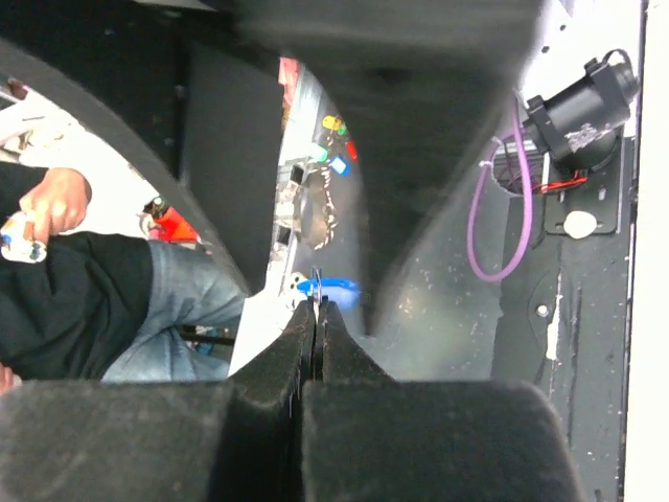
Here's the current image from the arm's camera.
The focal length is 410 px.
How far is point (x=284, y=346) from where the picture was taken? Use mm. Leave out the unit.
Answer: 99
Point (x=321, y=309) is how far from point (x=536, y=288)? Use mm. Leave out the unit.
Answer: 392
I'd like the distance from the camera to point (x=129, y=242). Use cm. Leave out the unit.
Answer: 103
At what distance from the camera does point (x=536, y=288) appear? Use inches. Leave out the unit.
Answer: 18
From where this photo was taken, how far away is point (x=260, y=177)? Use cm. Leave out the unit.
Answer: 12
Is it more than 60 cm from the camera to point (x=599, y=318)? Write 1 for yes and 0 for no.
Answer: 0
